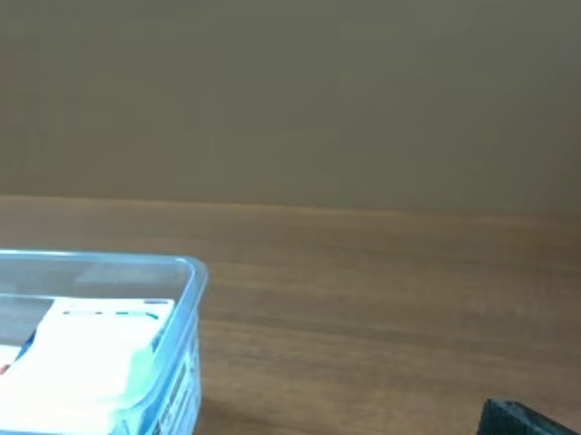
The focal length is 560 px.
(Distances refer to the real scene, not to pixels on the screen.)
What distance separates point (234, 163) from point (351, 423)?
358 mm

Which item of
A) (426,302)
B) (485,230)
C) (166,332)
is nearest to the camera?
(166,332)

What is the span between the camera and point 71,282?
1.177 feet

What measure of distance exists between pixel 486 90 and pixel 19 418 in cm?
48.4

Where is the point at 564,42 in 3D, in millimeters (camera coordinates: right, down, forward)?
(238, -154, 523)

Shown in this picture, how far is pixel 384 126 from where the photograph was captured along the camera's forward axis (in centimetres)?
58.6

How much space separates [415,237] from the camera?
0.564 meters

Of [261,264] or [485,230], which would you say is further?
[485,230]

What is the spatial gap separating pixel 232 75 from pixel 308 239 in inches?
7.44

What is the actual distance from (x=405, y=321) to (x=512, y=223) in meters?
0.208

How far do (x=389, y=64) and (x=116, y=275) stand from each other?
13.53 inches

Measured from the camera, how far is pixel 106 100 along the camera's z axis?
24.56 inches

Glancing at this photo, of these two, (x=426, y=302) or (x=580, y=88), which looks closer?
(x=426, y=302)

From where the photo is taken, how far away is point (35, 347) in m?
0.292

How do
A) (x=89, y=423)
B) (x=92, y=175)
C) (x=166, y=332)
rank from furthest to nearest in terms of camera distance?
(x=92, y=175)
(x=166, y=332)
(x=89, y=423)

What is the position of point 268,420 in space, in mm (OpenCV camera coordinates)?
(-14, 126, 349)

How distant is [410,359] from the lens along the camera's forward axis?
1.313 feet

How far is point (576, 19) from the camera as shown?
0.513 meters

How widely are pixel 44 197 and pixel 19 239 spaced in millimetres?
119

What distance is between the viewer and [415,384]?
37.8 cm

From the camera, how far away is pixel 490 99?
556mm

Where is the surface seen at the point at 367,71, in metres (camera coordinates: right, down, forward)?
(0.073, -0.143, 0.561)

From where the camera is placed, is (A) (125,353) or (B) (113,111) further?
(B) (113,111)
